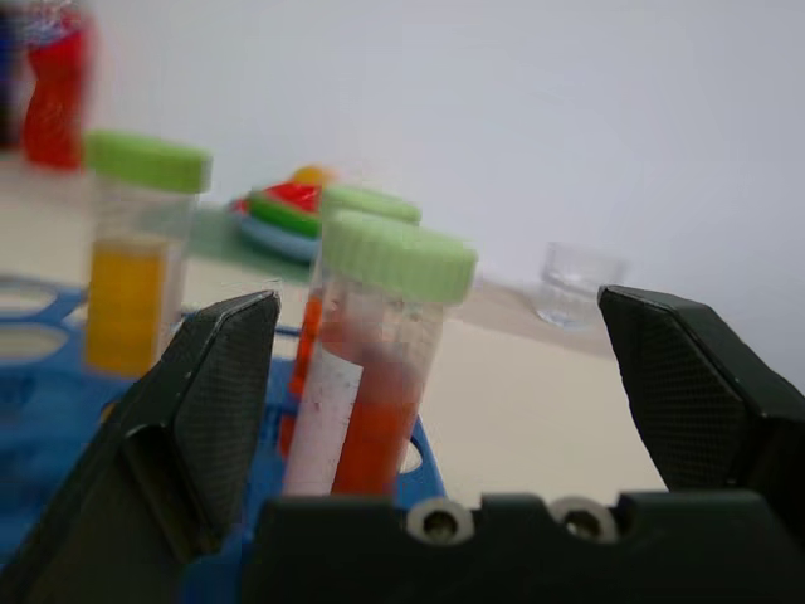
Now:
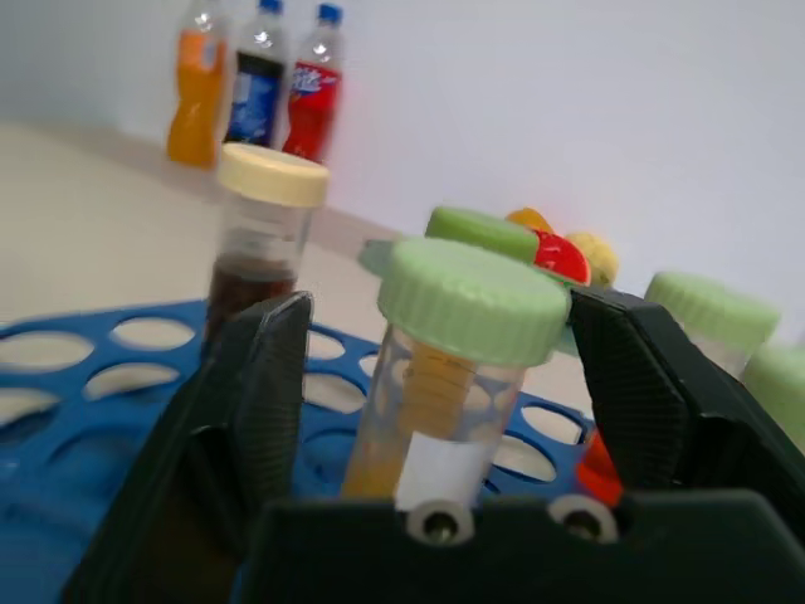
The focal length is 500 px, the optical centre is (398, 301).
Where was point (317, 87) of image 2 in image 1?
[62, 34]
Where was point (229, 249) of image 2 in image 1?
moved
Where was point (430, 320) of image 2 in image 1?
moved
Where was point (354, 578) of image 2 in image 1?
on the gripper
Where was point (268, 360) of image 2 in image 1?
on the gripper
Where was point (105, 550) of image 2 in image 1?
on the gripper
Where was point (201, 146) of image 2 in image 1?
out of view
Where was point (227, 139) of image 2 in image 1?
out of view
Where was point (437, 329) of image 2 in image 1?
moved
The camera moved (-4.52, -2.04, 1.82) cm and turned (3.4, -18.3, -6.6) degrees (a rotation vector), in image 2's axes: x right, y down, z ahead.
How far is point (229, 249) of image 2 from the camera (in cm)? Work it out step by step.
In image 1: it moved, so can't triangulate
Depth by eye ~ 16.5 cm
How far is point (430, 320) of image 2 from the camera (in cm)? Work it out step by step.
In image 1: it moved, so can't triangulate
Depth by eye ~ 8.3 cm
